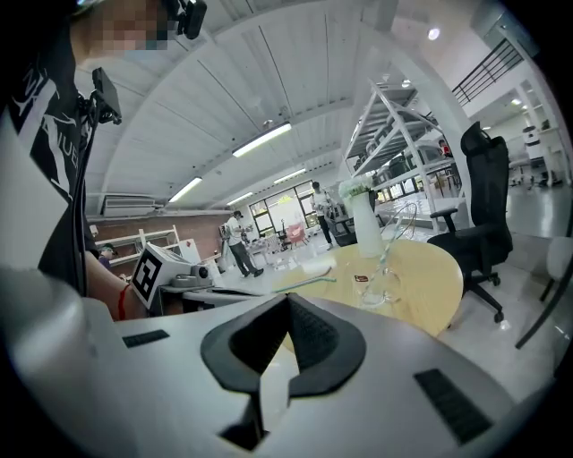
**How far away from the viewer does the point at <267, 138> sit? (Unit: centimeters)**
It's about 217.2 centimeters away.

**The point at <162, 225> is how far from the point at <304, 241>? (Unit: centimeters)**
Just about 494.9 centimeters.

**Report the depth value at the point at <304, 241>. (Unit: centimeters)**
Its depth is about 510.5 centimeters.

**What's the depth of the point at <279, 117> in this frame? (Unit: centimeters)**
About 216.2 centimeters from the camera.

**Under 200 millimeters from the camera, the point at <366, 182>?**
no

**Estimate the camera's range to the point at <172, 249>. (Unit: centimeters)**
The camera is 327.1 centimeters from the point at <172, 249>.

